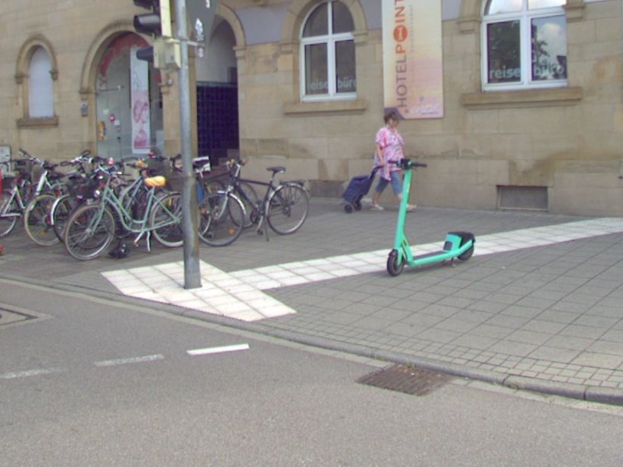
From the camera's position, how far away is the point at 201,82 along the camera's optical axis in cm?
1598

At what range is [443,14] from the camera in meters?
12.0

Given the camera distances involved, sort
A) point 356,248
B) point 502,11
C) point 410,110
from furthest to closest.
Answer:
point 410,110 > point 502,11 > point 356,248

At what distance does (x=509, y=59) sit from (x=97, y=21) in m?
9.46

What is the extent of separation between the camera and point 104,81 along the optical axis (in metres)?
18.3

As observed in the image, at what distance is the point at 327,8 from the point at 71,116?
6.81 m

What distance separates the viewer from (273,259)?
903cm

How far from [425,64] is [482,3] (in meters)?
1.28

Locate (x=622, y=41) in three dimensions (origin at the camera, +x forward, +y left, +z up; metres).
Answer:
(10.53, -4.24, 2.56)

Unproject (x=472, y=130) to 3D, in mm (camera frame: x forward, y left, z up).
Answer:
(12004, -2504, 1555)

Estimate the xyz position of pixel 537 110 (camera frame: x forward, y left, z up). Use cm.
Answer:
(1132, -330, 177)

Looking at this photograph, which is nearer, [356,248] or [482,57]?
[356,248]

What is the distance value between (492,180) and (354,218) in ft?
7.17

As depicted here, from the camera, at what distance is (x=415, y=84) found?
1245cm

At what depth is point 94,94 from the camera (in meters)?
18.0

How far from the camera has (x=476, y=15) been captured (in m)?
11.8

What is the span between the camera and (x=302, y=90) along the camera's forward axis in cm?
1418

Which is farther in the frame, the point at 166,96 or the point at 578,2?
the point at 166,96

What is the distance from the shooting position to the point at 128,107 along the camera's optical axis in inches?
747

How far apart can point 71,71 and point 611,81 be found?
12.6m

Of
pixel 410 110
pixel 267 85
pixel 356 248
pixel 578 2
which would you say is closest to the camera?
pixel 356 248

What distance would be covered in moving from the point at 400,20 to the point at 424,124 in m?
1.74

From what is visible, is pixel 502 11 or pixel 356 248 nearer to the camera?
pixel 356 248
